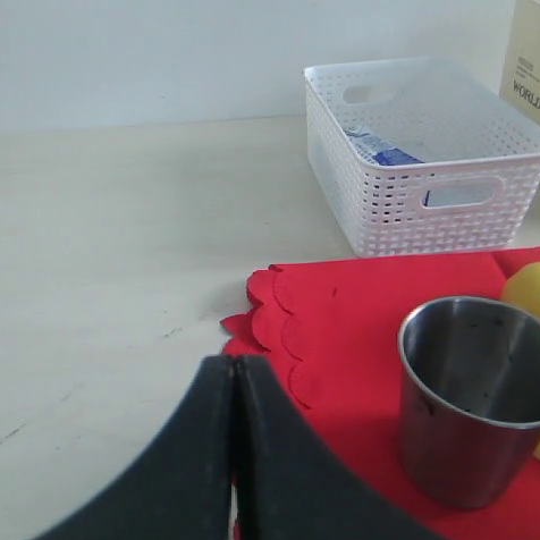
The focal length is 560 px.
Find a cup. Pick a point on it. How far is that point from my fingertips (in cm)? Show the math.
Where the fingertips would meet: pixel (240, 395), depth ≈ 12.0 cm
Cup: pixel (492, 374), depth ≈ 28.9 cm
Ahead = object depth - fingertip depth = 28.9 - 12.0 = 16.9 cm
Right of the fingertips ≈ 13.2 cm
Down from the fingertips ≈ 3.4 cm
Straight-line distance = √(ahead² + right² + down²) = √(16.9² + 13.2² + 3.4²) = 21.7 cm
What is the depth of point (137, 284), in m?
0.428
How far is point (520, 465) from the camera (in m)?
0.253
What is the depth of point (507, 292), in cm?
35.3
